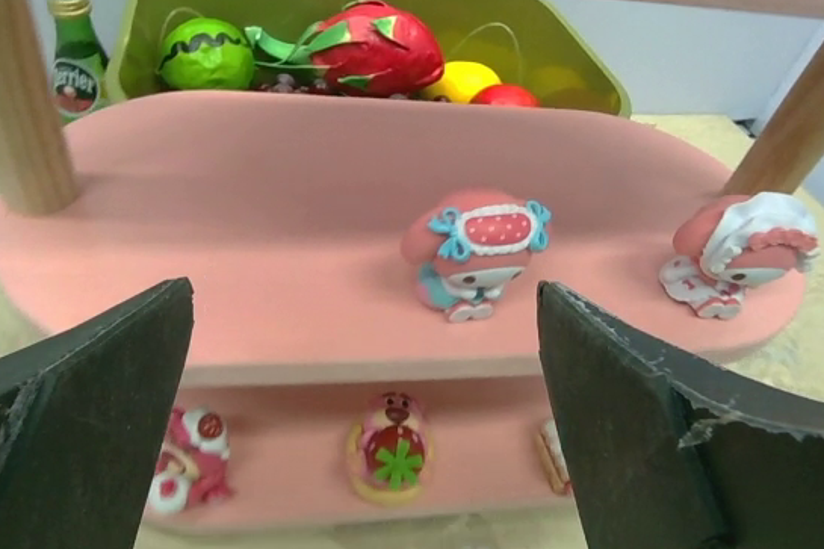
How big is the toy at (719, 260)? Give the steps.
True size ≈ 6.5 cm
Edges: (667, 293), (804, 208)
Apparent size = √((804 − 667)² + (293 − 208)²) = 161 px
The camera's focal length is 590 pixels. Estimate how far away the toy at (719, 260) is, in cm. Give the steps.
Distance from the camera = focal length × true size / apparent size = 590 × 6.5 / 161 = 23.8 cm
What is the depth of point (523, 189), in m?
0.310
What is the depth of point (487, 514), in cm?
37.3
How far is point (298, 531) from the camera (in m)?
0.350
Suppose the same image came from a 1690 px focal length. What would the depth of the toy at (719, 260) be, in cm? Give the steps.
Distance from the camera = focal length × true size / apparent size = 1690 × 6.5 / 161 = 68.2 cm
